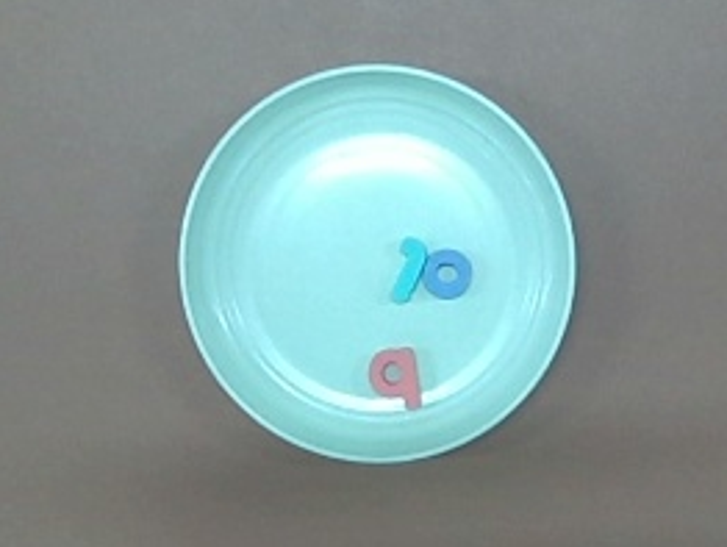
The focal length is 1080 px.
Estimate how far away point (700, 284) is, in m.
0.56
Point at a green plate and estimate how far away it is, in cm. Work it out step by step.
Position in the image: (378, 229)
Endpoints: (377, 65), (377, 462)
Apparent span = 462 − 65 = 397 px
Actual span ≈ 19.7 cm
Depth = focal length × actual span / apparent span = 1080 × 19.7 / 397 = 53.6 cm
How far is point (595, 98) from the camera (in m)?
0.54
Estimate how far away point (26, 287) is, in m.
0.57
